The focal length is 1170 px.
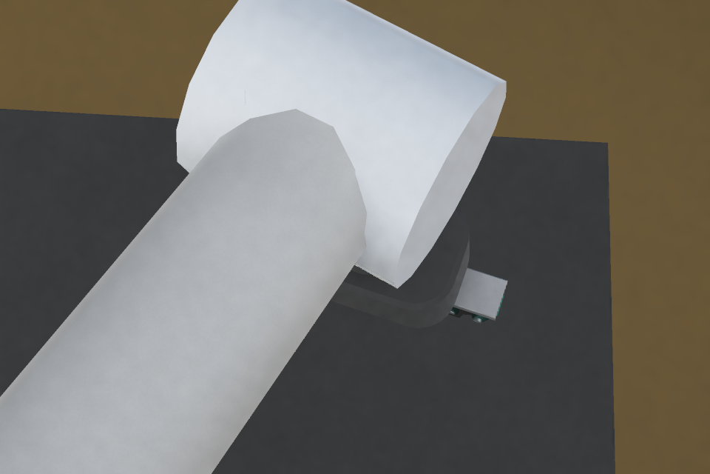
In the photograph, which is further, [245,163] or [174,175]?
[174,175]

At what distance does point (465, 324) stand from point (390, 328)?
48mm

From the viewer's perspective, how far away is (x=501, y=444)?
0.71 metres

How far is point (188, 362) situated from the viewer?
341 millimetres

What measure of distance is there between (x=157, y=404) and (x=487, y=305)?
0.965 feet

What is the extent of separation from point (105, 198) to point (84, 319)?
0.43m

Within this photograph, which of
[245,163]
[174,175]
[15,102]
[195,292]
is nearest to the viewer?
[195,292]

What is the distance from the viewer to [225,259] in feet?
1.18

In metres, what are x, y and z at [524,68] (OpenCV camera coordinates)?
(0.239, -0.237, 1.647)

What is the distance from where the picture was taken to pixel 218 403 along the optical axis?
34.6cm

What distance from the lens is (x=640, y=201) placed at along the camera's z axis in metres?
1.57

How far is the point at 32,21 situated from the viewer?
5.489 feet

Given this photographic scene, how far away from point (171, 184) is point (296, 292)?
0.42 meters

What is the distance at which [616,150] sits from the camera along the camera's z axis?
1.60 meters

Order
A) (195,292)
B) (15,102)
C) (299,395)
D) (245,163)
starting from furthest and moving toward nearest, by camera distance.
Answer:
1. (15,102)
2. (299,395)
3. (245,163)
4. (195,292)

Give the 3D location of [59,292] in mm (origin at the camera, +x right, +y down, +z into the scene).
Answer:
(-189, 35, 748)

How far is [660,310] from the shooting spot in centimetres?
151.3

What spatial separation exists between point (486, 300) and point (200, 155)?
0.23 m

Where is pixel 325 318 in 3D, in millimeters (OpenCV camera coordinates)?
(-19, 52, 742)

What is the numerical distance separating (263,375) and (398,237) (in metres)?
0.07

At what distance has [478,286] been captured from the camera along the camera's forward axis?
1.976 ft

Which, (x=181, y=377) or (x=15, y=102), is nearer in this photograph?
(x=181, y=377)

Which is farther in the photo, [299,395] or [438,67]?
[299,395]
